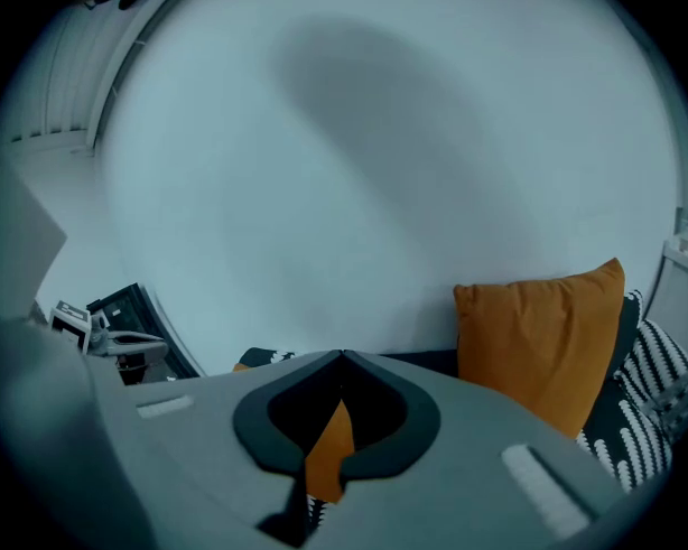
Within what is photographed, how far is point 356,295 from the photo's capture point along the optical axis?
14.63 inches

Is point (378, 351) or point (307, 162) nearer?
point (307, 162)

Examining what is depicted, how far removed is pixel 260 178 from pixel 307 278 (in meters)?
0.249

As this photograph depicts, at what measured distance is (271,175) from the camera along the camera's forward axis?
313mm

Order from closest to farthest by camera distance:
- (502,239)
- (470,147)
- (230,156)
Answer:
(470,147) < (502,239) < (230,156)

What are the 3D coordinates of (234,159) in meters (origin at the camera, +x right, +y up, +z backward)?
(-0.260, 0.273, -0.315)

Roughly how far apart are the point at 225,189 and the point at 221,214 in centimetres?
6.7

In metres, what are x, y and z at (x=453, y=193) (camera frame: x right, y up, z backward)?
(0.190, 0.143, -0.248)

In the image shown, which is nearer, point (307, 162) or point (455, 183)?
point (455, 183)

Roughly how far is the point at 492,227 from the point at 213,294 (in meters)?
0.786

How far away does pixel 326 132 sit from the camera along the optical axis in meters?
0.259

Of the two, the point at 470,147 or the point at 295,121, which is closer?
the point at 470,147

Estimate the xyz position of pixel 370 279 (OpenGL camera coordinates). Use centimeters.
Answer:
(5.5, -0.9, -35.0)

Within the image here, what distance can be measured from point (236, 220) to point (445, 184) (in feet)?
1.513

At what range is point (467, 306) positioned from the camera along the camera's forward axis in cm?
22.8

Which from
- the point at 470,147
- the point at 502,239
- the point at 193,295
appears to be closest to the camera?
the point at 470,147

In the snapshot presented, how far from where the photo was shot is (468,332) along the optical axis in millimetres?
226

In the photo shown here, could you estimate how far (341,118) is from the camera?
243mm

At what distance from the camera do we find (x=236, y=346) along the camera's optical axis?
0.587 meters

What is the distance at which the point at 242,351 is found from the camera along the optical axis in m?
0.587

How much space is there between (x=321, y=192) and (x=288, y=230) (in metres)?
0.109

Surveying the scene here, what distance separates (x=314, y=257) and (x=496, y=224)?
0.370 metres

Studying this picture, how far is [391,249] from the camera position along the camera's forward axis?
1.036 ft
